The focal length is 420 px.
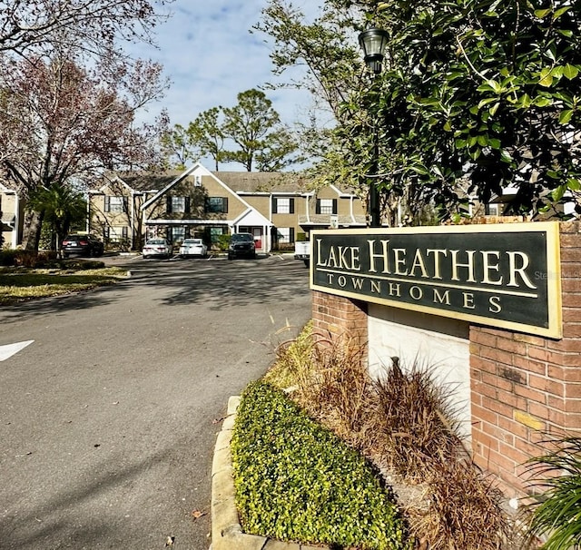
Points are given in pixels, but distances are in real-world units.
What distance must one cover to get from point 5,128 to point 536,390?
26582mm

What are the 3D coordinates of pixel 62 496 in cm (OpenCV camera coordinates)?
(-173, 168, 322)

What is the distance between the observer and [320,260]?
502 centimetres

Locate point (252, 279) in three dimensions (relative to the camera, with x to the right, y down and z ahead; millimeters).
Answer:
(-1560, 207, 17578)

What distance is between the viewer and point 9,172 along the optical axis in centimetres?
2508

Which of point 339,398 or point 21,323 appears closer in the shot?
point 339,398

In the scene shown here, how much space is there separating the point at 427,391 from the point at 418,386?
0.29ft

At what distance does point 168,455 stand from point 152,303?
336 inches

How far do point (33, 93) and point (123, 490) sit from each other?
82.7 ft

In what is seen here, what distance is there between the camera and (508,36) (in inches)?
136

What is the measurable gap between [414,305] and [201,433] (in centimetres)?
247

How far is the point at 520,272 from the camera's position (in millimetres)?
2646

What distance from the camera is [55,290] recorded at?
44.6 ft

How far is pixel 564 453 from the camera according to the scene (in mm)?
2443

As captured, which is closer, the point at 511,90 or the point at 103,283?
the point at 511,90

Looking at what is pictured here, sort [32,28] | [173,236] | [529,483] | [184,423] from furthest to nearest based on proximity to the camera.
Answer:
[173,236]
[32,28]
[184,423]
[529,483]

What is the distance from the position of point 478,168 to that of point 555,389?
2579 mm

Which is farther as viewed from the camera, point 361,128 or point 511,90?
point 361,128

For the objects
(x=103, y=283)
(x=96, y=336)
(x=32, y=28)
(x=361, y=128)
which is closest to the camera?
(x=361, y=128)

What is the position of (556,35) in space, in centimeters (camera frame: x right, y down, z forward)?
(200, -180, 319)

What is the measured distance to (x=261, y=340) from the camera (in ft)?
25.8

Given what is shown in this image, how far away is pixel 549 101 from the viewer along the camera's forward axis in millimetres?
2990

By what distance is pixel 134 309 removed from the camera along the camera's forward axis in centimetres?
1090
